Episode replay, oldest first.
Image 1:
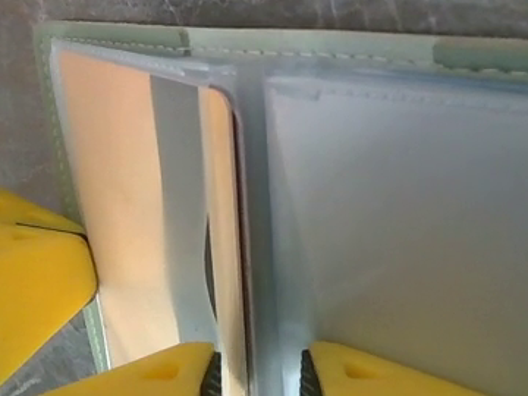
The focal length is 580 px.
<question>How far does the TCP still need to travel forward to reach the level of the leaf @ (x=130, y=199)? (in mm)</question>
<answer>35 millimeters.</answer>
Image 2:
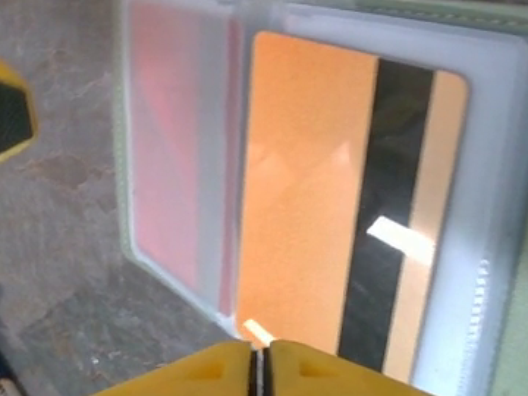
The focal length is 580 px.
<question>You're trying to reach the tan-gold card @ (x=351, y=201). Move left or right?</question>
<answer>Right.</answer>
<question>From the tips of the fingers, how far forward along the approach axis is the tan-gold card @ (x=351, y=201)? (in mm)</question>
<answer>45 millimeters.</answer>
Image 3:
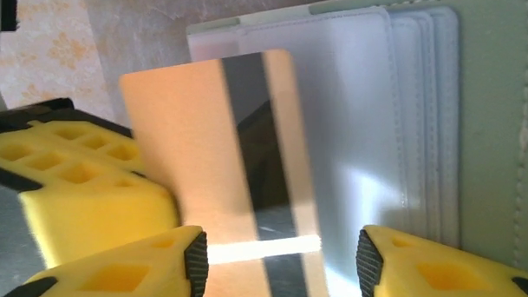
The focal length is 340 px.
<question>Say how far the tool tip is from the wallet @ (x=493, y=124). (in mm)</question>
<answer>60 millimeters.</answer>
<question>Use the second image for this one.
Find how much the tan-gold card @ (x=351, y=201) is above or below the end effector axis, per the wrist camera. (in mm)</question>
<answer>Up 4 millimeters.</answer>
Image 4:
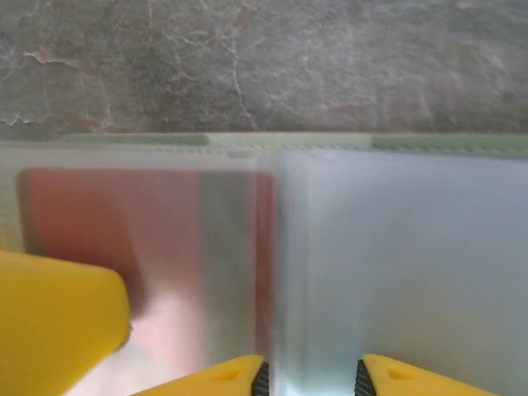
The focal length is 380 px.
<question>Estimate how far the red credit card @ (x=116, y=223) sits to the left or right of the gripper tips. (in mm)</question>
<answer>Left 60 millimeters.</answer>
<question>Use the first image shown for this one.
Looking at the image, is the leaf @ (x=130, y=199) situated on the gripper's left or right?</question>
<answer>Left.</answer>
